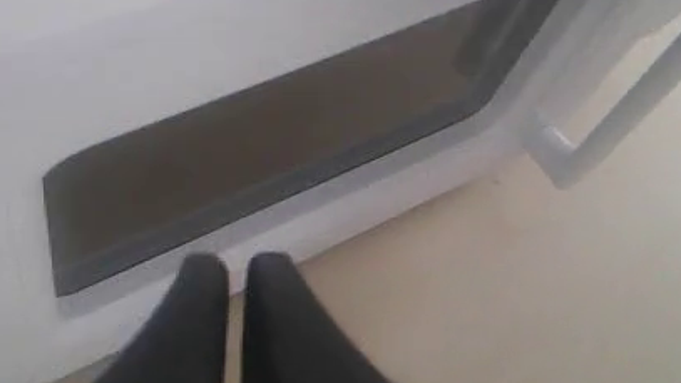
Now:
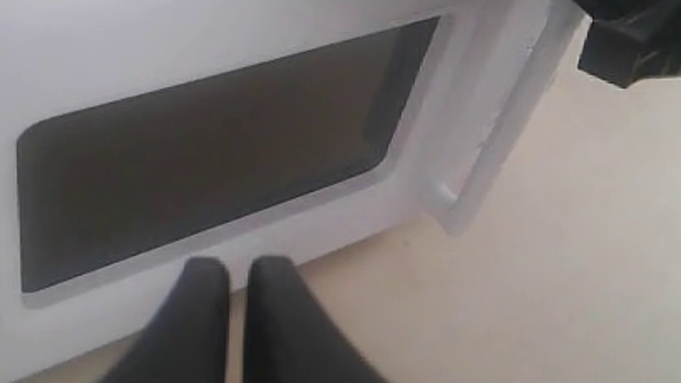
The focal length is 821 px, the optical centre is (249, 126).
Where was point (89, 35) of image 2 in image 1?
[141, 47]
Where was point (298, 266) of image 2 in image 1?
[372, 216]
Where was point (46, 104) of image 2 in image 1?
[81, 134]
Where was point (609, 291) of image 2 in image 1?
out of view
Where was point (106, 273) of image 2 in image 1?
[157, 268]
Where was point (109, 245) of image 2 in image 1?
[161, 243]
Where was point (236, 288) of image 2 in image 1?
on the gripper
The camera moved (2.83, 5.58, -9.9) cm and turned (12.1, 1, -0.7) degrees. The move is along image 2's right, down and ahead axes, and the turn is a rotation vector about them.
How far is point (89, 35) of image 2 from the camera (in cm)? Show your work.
Same point in image 1: (141, 47)
Lens distortion: small
Without the rotation = (141, 47) rotated by (-12.1, -1, 0.7) degrees = (126, 220)
Disparity in y = 220 − 35 = 185 px
Pixels from centre = 220 − 126 = 94 px
Depth = (focal length × move down − pixels from centre × move ahead) ÷ disparity = (821 × 5.58 − 94 × (-9.9)) ÷ 185 = (4581.18 − (-930.6)) ÷ 185 = 5511.78 ÷ 185 = 29.8 cm
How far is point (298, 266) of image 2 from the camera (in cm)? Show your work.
Same point in image 1: (372, 216)
Lens distortion: small
Without the rotation = (372, 216) rotated by (-12.1, -1, 0.7) degrees = (361, 399)
Disparity in y = 399 − 266 = 133 px
Pixels from centre = 399 − 126 = 273 px
Depth = (focal length × move down − pixels from centre × move ahead) ÷ disparity = (821 × 5.58 − 273 × (-9.9)) ÷ 133 = (4581.18 − (-2702.7)) ÷ 133 = 7283.88 ÷ 133 = 54.8 cm
